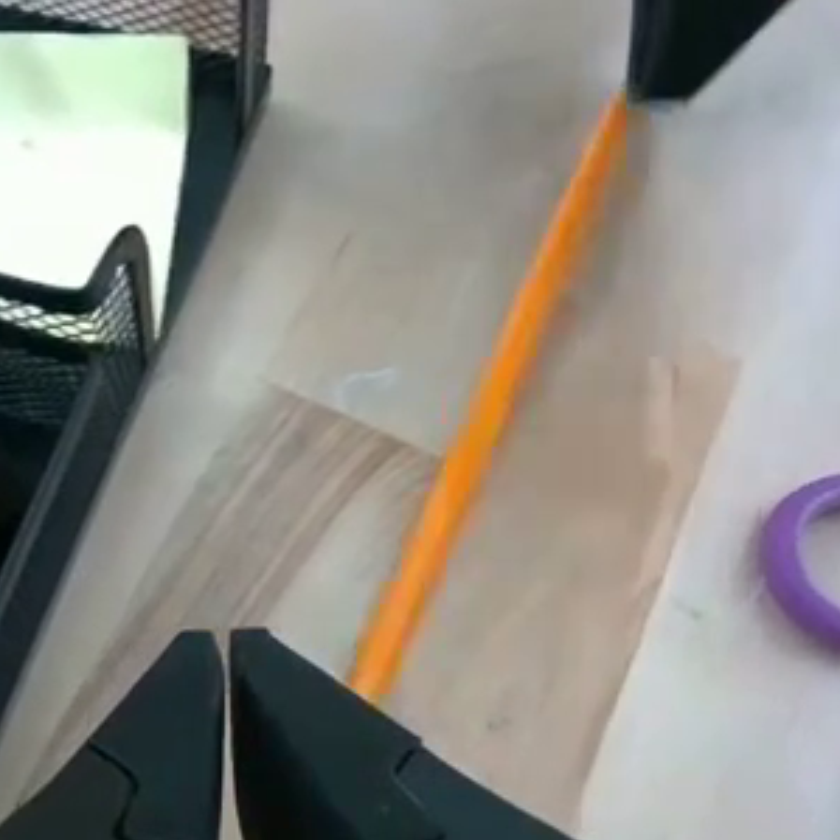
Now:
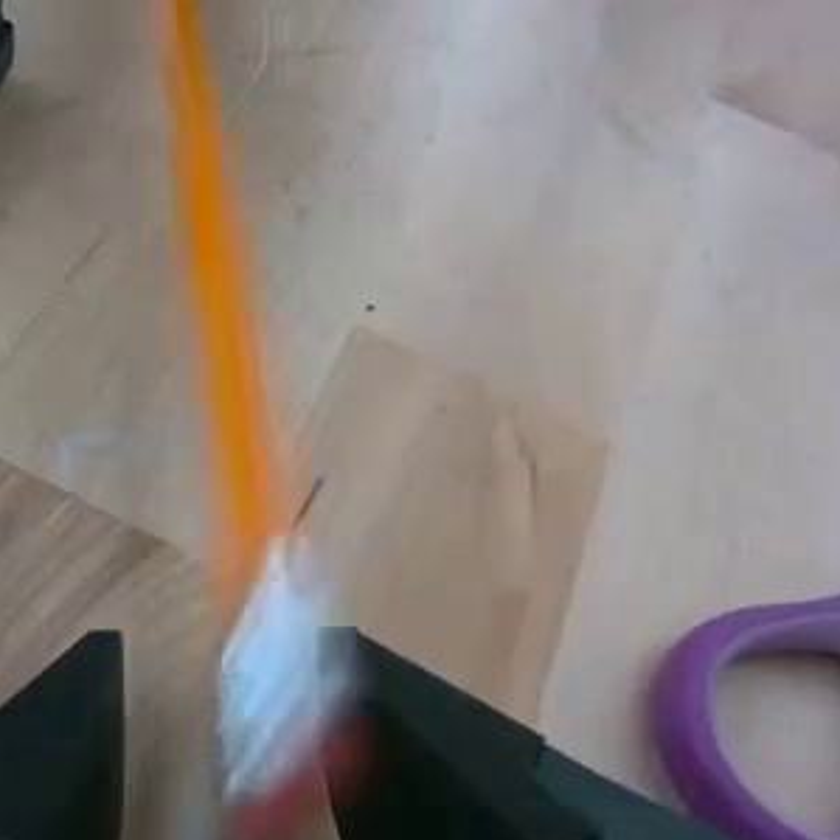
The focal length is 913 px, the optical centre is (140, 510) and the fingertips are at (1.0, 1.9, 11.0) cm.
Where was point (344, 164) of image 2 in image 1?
[535, 157]
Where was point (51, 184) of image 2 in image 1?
[312, 181]
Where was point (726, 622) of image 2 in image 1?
[816, 485]
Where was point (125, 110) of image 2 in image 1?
[363, 122]
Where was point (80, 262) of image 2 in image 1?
[341, 245]
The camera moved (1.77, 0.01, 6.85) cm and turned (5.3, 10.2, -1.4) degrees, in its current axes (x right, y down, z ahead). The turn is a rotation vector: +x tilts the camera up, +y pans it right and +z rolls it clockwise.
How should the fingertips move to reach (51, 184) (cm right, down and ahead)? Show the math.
Match in image 1: (312, 181)
Lens distortion: small
With the camera's turn undone = (312, 181) rotated by (-5.3, -10.2, 1.4) degrees = (152, 281)
Shift in x = 152 - 51 = 101 px
Pixels from centre = 152 - 140 = 12 px
Depth = (focal length * move right - pixels from centre * move ahead) / shift = (913 * 1.77 - 12 * 6.85) / 101 = (1616.01 - 82.2) / 101 = 1533.81 / 101 = 15.2 cm
Right of the camera = (x - centre x) * depth / focal length = (51 - 140) * 15.2 / 913 = -1.5 cm
Down from the camera = (y - centre y) * depth / focal length = (184 - 510) * 15.2 / 913 = -5.4 cm
From the fingertips = (right, down, depth) - fingertips = (-1.5, -5.4, 15.2) - (1.0, 1.9, 11.0) = (-2.5, -7.3, 4.2) cm
If I closed now, would that point be between the fingertips? no
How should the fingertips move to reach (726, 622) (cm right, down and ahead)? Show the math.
Match in image 1: (816, 485)
Lens distortion: small
With the camera's turn undone = (816, 485) rotated by (-5.3, -10.2, 1.4) degrees = (592, 581)
Shift in x = 592 - 726 = -134 px
Pixels from centre = 592 - 140 = 452 px
Depth = (focal length * move right - pixels from centre * move ahead) / shift = (913 * 1.77 - 452 * 6.85) / (-134) = (1616.01 - 3096.2) / (-134) = -1480.19 / (-134) = 11.0 cm
Right of the camera = (x - centre x) * depth / focal length = (726 - 140) * 11.0 / 913 = 7.1 cm
Down from the camera = (y - centre y) * depth / focal length = (622 - 510) * 11.0 / 913 = 1.3 cm
From the fingertips = (right, down, depth) - fingertips = (7.1, 1.3, 11.0) - (1.0, 1.9, 11.0) = (6.1, -0.6, 0.0) cm
If I closed now, would that point be between the fingertips? no
